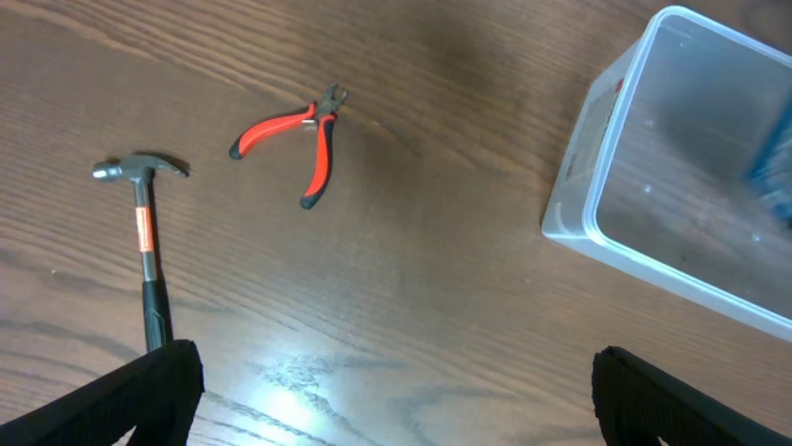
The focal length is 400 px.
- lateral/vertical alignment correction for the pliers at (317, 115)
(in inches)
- Left: 2.8 inches / up: 0.1 inches.
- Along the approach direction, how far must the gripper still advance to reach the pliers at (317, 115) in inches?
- About 11.2 inches.
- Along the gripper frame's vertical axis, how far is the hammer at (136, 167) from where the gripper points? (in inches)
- Down: 1.2 inches.
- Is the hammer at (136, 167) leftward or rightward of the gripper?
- Left.
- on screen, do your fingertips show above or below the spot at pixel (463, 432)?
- Above.
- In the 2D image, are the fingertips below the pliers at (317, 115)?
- Yes.
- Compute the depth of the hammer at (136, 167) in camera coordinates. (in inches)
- About 12.7 inches.
